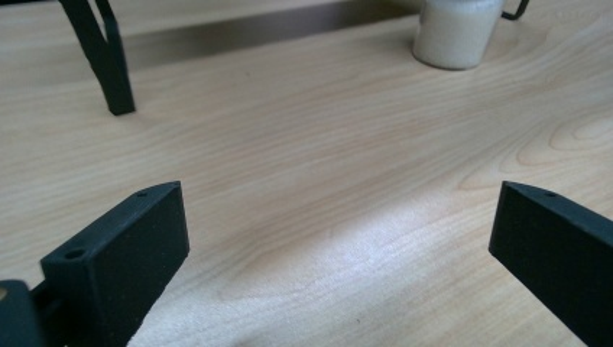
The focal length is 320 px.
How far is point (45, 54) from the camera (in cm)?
39.6
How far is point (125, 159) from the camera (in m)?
0.253
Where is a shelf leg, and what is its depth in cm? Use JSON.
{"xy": [109, 65], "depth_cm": 26.9}
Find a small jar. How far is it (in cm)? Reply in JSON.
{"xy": [457, 33], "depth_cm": 34.1}
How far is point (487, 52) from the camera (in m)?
0.411
